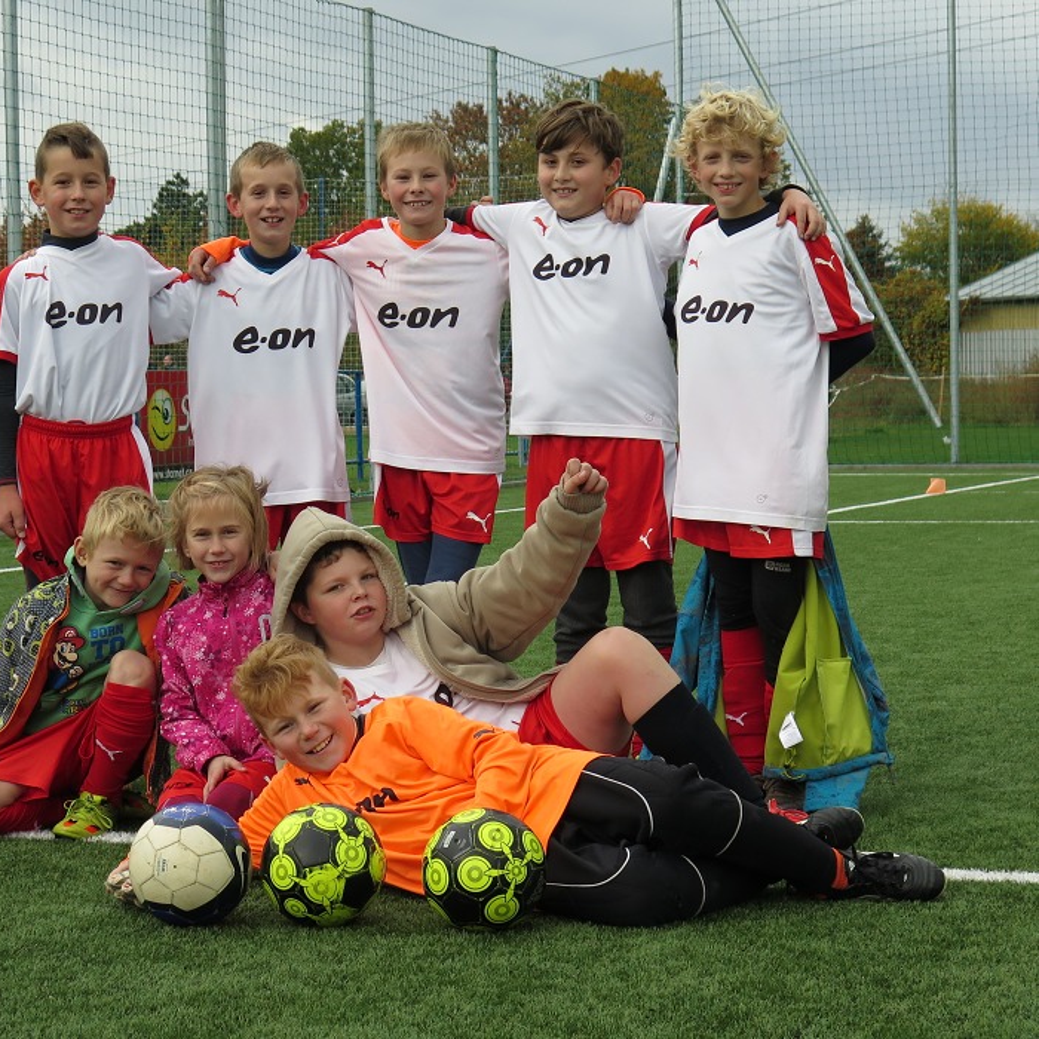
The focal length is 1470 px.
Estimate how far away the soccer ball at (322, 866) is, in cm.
288.3
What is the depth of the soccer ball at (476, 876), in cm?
279.5
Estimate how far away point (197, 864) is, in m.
2.939
